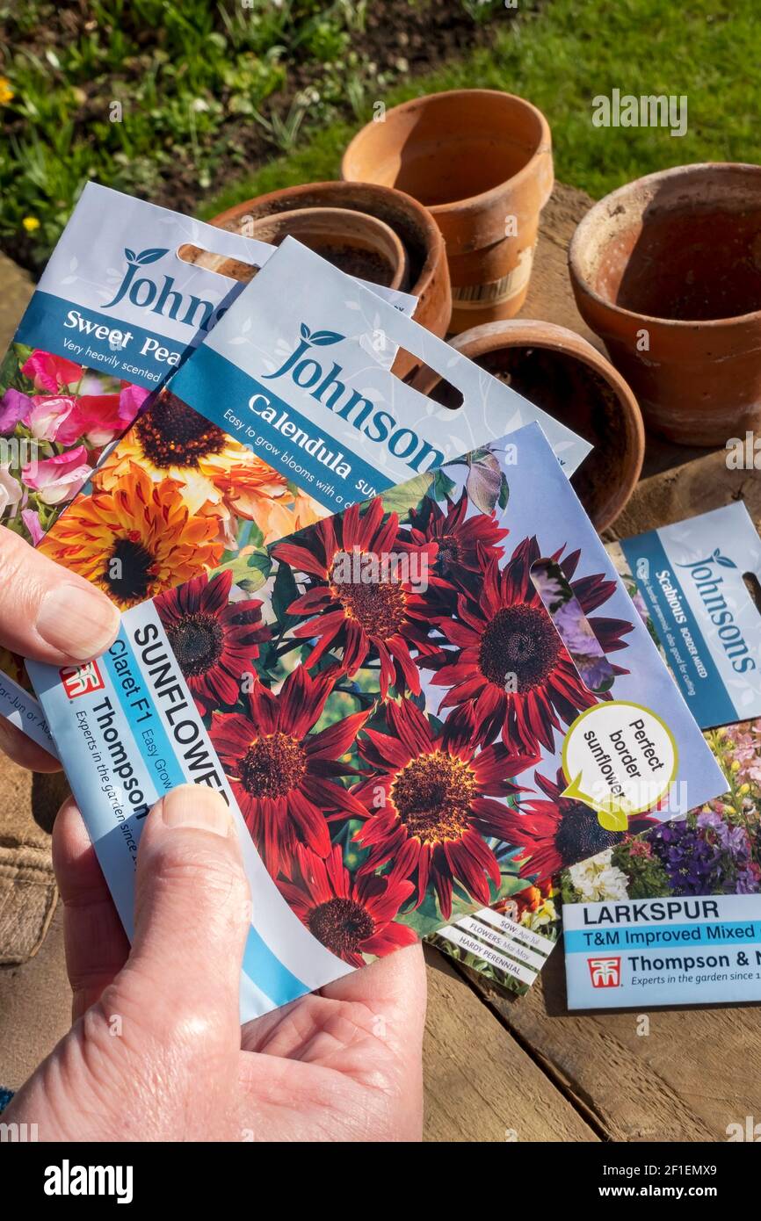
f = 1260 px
I'm curious how wide the terracotta plant pot located at column 468, row 187 is. Give it in mm. Roughly is fine. Return JSON. -> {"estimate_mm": 120}
In this picture, how far from the camera is the terracotta plant pot located at column 468, row 187, in mm? Roughly is fine. Return JSON. -> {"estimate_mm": 702}
